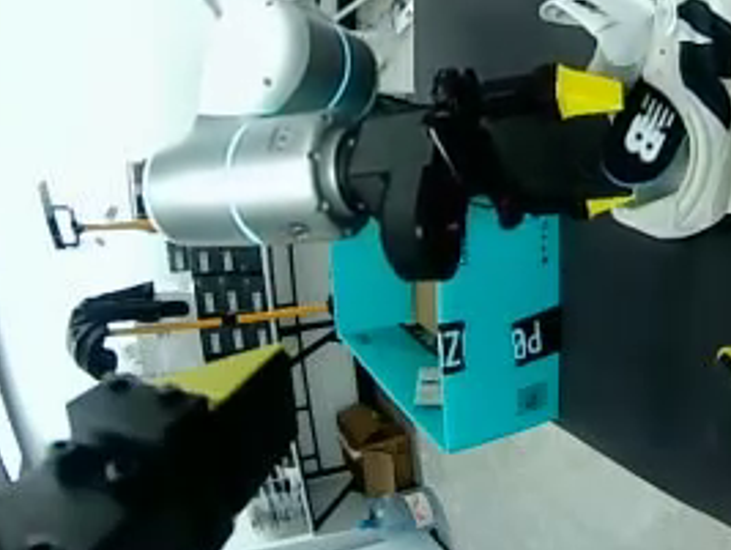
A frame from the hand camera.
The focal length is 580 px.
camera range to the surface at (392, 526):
3.23 m
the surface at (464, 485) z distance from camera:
2.92 m
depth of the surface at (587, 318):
0.60 m
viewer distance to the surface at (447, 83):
0.32 m
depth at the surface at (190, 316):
2.90 m
